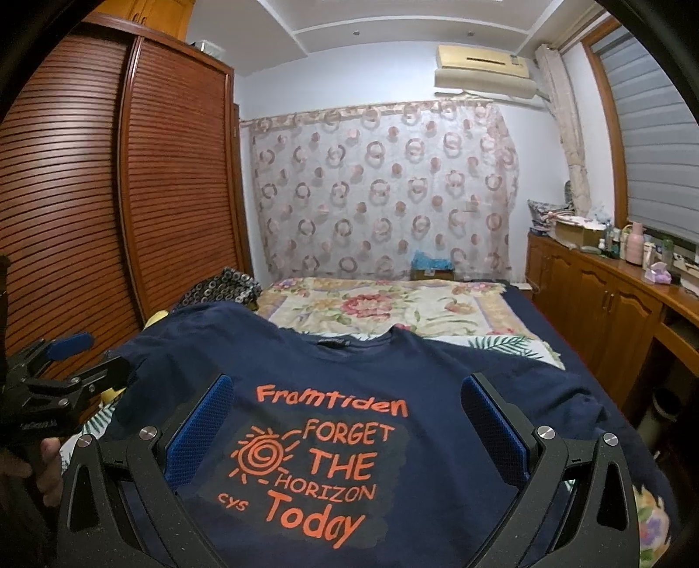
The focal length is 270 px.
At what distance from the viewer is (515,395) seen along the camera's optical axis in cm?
27.0

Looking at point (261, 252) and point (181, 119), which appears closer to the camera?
point (181, 119)

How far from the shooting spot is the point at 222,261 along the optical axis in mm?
1225

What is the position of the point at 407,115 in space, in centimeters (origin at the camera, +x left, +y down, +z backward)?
(-47.1, -144.6, -173.0)

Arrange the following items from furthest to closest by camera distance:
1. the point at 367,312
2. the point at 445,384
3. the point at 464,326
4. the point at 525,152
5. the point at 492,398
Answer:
the point at 525,152 > the point at 367,312 > the point at 464,326 > the point at 445,384 > the point at 492,398

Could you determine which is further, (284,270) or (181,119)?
(284,270)

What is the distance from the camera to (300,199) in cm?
211.7

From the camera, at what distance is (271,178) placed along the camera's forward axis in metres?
2.09

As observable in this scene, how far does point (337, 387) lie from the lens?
0.33m

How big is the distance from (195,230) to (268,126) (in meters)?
1.51

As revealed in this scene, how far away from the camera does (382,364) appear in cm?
37.1

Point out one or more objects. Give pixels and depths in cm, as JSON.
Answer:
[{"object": "bed", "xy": [524, 315], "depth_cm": 103.5}, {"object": "circle-patterned curtain", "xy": [385, 192], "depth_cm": 199.5}, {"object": "floral quilt", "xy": [385, 306], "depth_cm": 123.2}]

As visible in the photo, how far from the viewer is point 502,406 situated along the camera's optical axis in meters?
0.08

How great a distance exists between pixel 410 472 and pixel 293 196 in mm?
2229

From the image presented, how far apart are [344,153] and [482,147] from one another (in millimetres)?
1117

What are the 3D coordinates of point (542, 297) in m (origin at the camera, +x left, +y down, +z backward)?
(-1.490, -0.015, -1.669)

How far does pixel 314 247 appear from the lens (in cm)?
223.7

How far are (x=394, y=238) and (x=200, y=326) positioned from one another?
1899 millimetres
